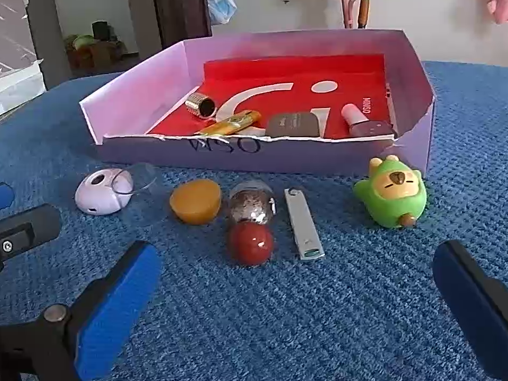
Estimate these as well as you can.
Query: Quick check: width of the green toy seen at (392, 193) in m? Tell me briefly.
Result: 0.040m wide.
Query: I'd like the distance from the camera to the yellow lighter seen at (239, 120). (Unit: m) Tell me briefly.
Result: About 0.327m from the camera.
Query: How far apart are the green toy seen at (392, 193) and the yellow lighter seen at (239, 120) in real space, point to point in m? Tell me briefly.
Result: Straight line: 0.185m.
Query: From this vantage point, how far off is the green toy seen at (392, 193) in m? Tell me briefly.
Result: Roughly 0.191m from the viewpoint.
